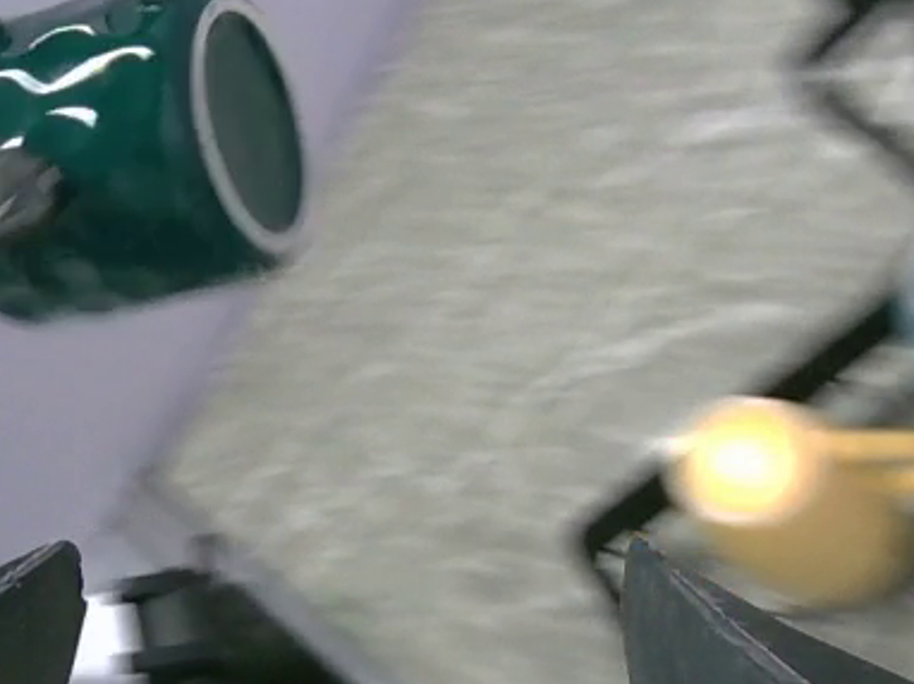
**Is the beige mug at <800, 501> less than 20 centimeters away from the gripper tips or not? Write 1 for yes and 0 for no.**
0

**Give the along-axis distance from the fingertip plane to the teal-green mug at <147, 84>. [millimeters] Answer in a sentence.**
The forward distance from the fingertips along the approach axis to the teal-green mug at <147, 84> is 127 millimeters.

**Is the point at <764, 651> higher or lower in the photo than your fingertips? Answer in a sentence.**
In the photo, the point at <764, 651> appears lower than the fingertips.

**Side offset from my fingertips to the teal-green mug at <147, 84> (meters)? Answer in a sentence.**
With respect to the gripper tips, the lateral displacement of the teal-green mug at <147, 84> is 0.051 meters left.

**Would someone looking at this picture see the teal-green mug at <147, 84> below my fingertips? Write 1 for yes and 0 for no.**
0.

